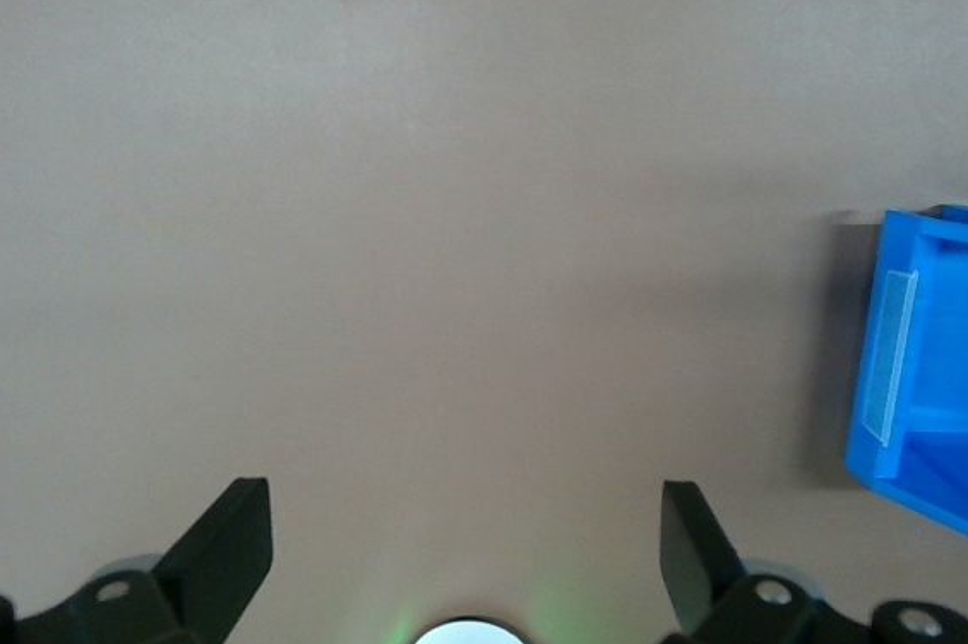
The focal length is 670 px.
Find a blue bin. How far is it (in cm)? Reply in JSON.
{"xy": [951, 427], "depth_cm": 62.7}
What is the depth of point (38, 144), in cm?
61.3
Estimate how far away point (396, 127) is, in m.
0.591
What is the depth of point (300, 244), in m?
0.621
